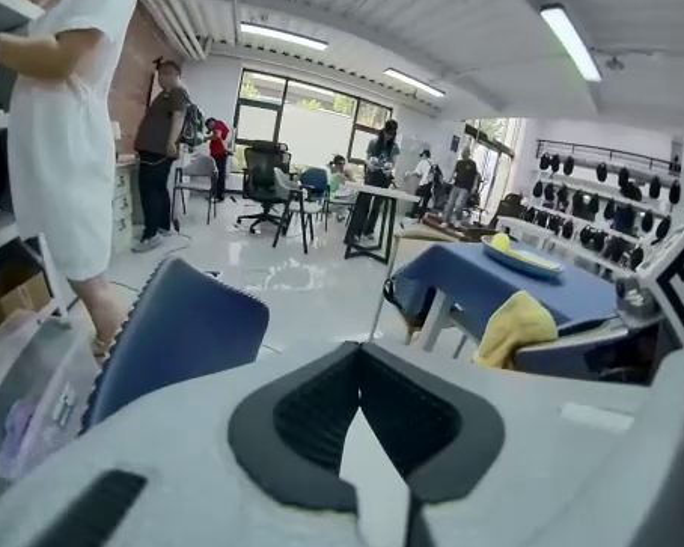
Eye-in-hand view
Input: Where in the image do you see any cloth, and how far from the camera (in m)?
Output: (516, 323), 0.18 m
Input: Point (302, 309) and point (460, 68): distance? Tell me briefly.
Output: Close to 4.36 m.
